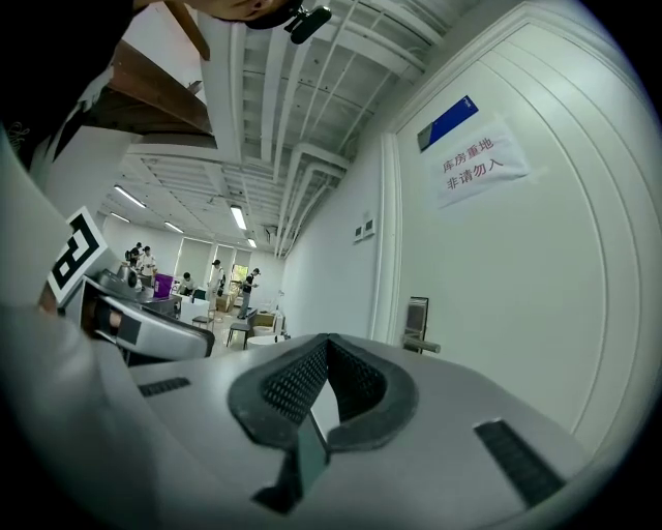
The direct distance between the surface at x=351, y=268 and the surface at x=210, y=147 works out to 185.7cm.
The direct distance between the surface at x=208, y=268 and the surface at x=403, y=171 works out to 492.3cm.
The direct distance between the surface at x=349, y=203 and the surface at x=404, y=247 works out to 72.1cm.
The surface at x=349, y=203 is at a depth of 115.3cm.
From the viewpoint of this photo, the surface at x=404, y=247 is 55.5cm away.
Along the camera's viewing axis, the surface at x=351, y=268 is 92.0cm out.
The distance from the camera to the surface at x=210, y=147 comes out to 119.0cm.
